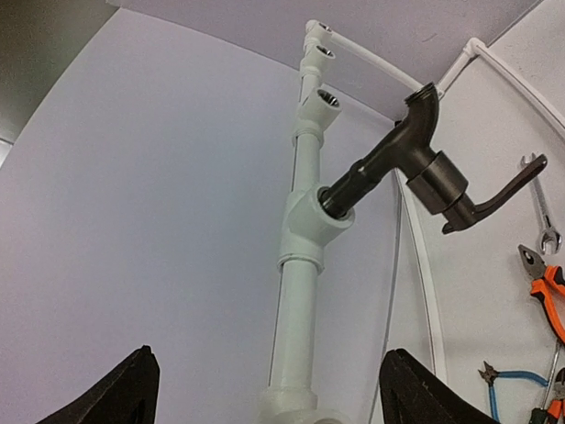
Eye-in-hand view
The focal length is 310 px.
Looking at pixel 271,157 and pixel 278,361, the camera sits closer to pixel 278,361.
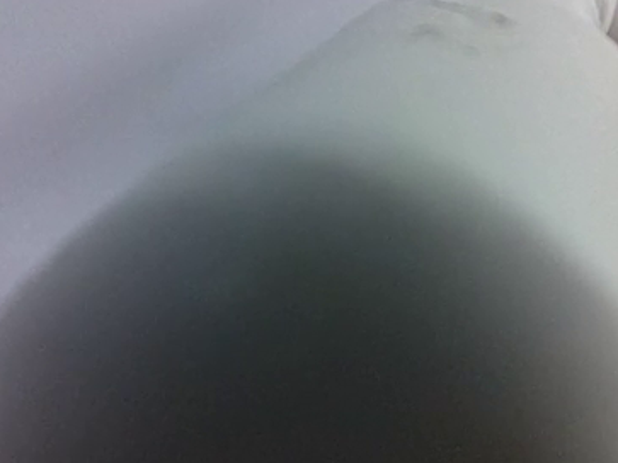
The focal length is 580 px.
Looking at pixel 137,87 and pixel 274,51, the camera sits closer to pixel 137,87.
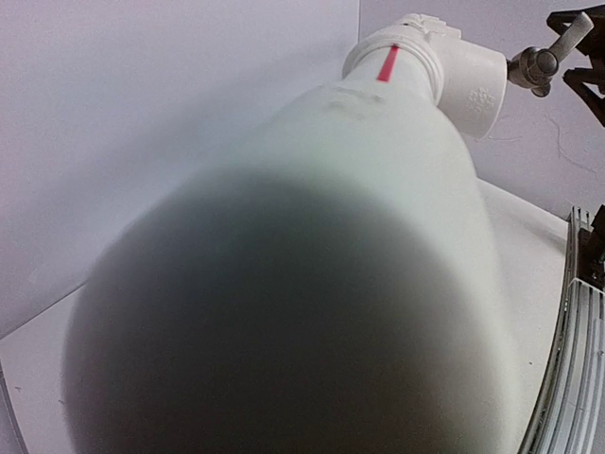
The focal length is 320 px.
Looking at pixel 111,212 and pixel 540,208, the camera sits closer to pixel 111,212.
